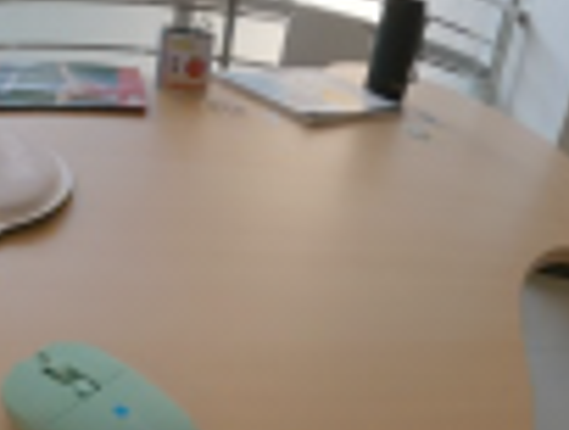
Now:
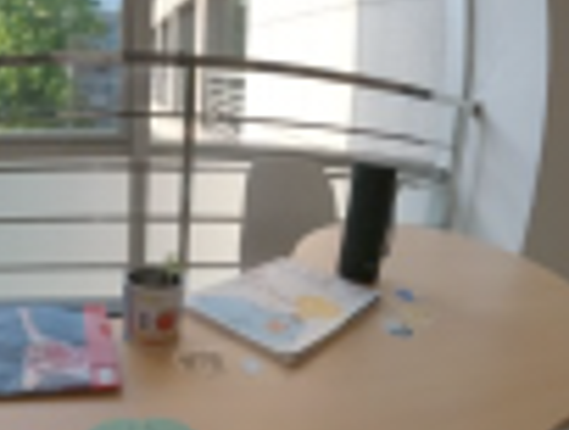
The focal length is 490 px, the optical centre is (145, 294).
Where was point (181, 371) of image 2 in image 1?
[205, 111]
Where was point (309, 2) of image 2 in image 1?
out of view
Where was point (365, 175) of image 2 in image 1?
[398, 1]
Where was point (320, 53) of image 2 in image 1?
out of view
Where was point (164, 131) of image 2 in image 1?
out of view
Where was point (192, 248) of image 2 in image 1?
hidden
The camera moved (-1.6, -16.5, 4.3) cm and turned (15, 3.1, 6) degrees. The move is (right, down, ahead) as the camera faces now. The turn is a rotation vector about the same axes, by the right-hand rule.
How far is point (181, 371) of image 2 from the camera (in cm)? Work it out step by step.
Same point in image 1: (205, 111)
Lens distortion: too large to triangulate
Depth: about 56.5 cm
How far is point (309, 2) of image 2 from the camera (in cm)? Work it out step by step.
Same point in image 1: out of view, so can't triangulate
Depth: about 309.6 cm
